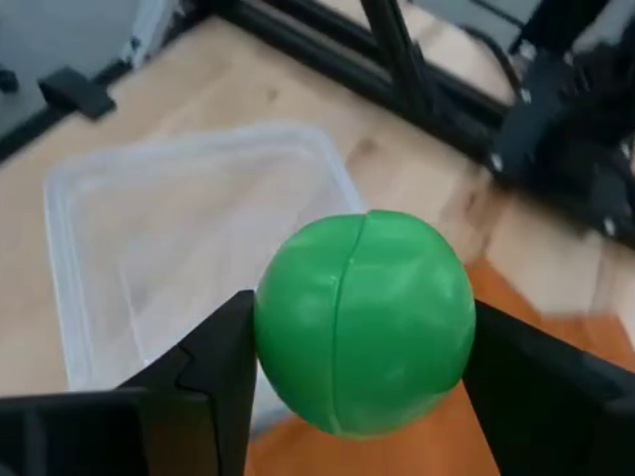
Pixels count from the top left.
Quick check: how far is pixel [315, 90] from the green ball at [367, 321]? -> About 361 mm.
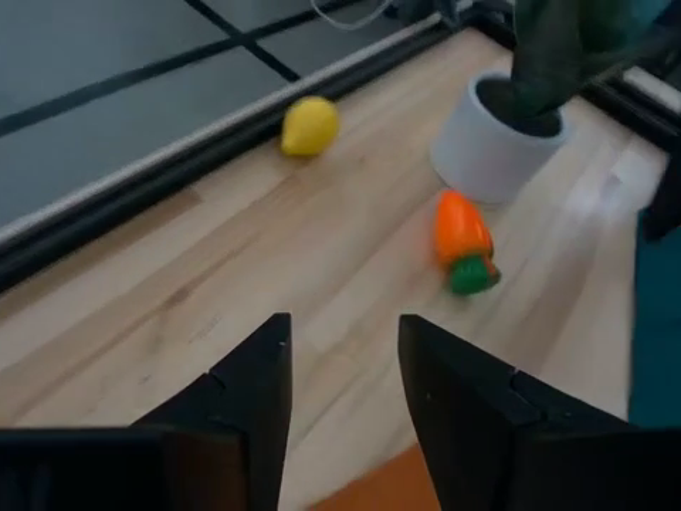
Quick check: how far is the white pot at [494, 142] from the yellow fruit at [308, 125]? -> About 150 mm.
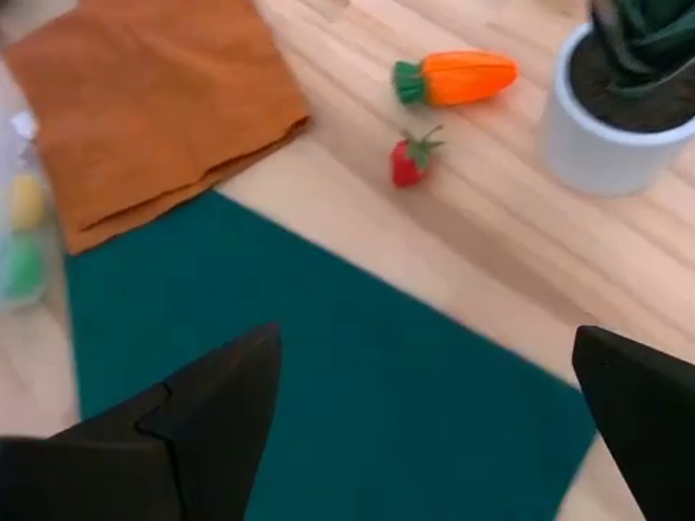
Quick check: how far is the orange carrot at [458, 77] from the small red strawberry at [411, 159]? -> About 72 mm.
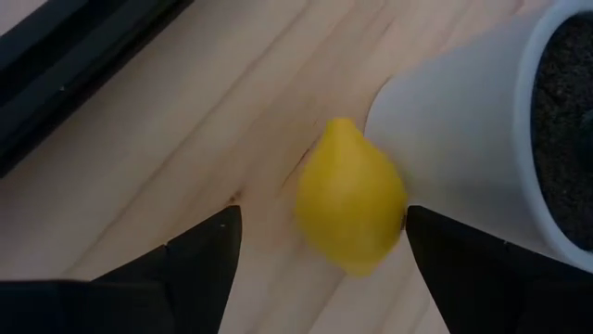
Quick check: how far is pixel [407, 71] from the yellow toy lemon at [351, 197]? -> About 79 mm.
